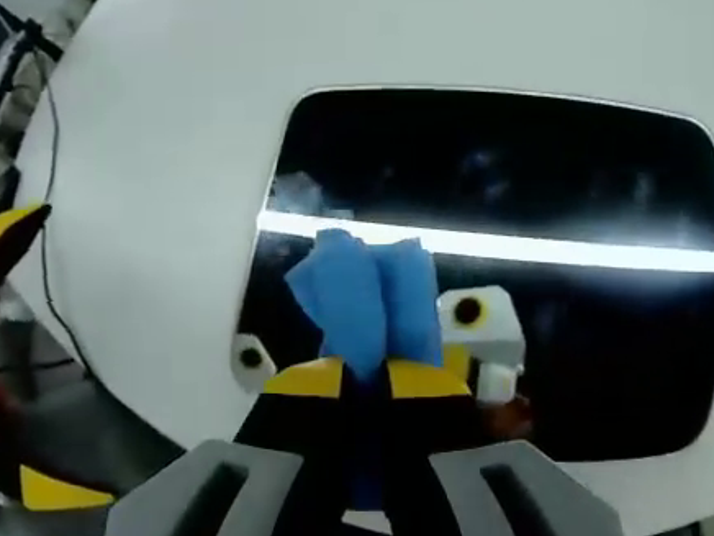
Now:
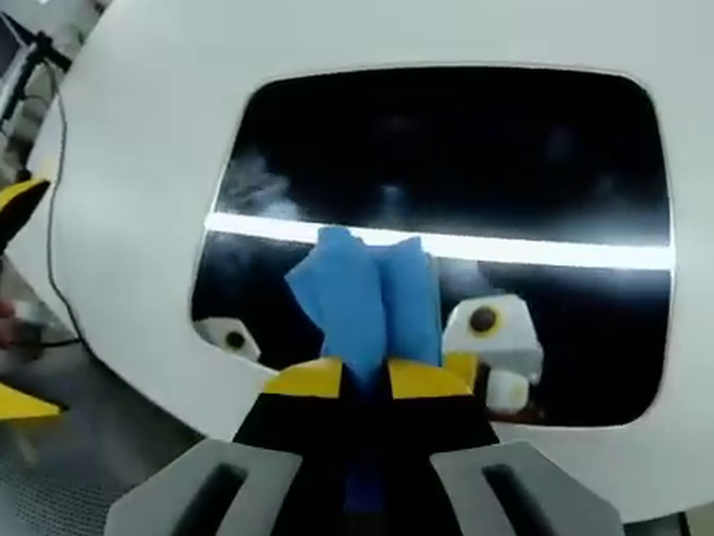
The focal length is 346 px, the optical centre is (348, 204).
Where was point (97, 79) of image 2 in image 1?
[89, 75]
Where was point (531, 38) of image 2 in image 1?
[589, 65]
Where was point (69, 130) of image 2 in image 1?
[61, 133]
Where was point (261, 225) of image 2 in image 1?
hidden
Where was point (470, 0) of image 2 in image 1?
[523, 16]
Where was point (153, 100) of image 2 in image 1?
[156, 104]
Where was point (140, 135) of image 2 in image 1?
[143, 143]
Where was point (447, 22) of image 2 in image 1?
[503, 38]
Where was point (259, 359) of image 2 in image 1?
hidden
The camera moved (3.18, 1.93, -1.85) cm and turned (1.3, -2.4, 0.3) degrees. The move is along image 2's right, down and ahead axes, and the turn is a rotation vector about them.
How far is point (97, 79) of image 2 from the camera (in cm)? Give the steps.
Match in image 1: (89, 75)
Lens distortion: too large to triangulate
Estimated depth ≈ 38.2 cm
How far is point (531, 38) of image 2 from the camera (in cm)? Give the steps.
Match in image 1: (589, 65)
Lens distortion: too large to triangulate
Estimated depth ≈ 15.1 cm
